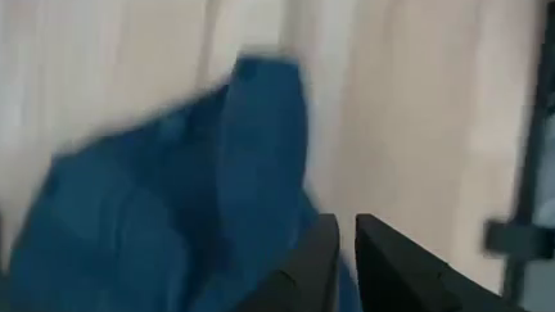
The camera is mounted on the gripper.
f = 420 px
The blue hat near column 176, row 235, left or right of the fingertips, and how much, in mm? left by 83
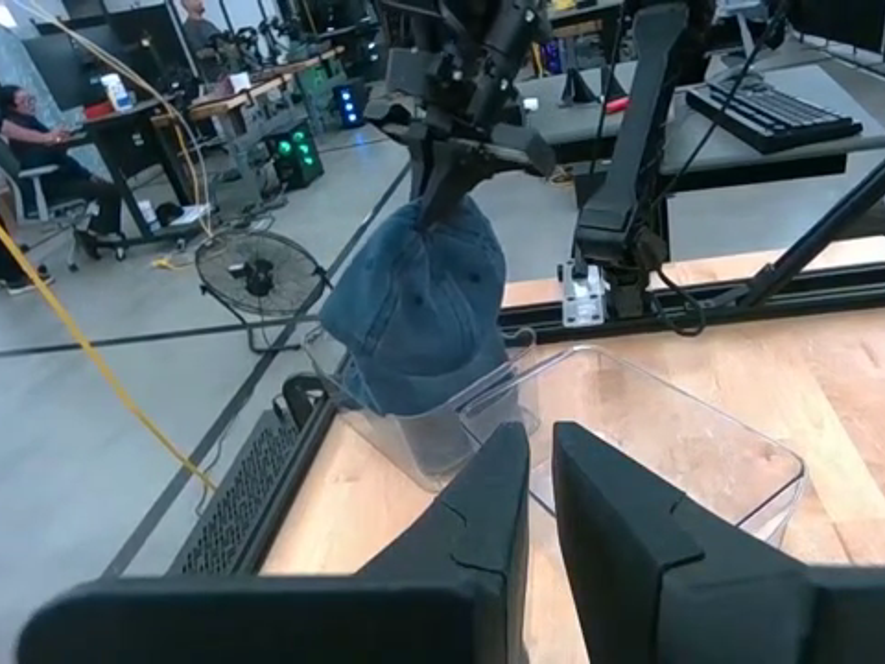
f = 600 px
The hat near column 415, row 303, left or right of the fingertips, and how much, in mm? left by 63
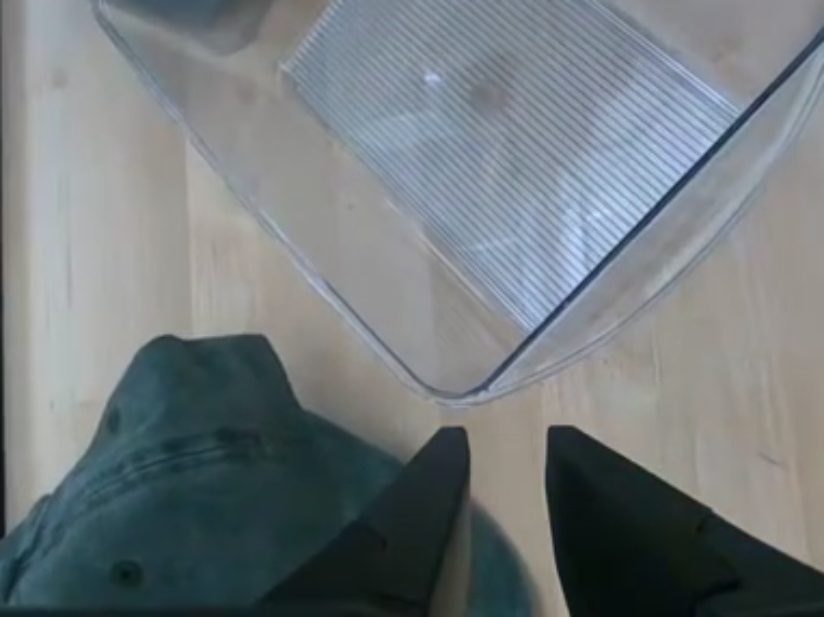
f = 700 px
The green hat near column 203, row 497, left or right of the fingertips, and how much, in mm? left by 88
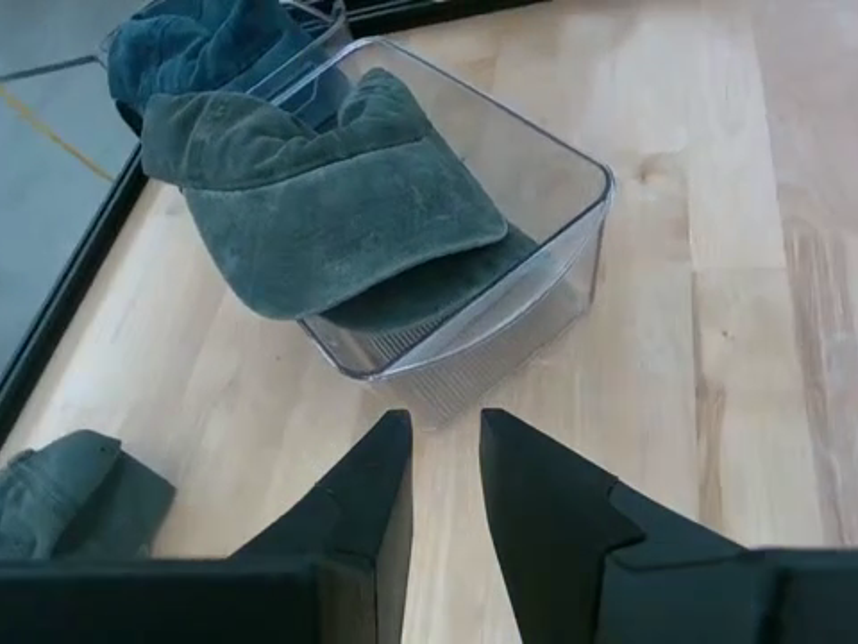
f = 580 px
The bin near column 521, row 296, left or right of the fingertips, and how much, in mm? right by 52
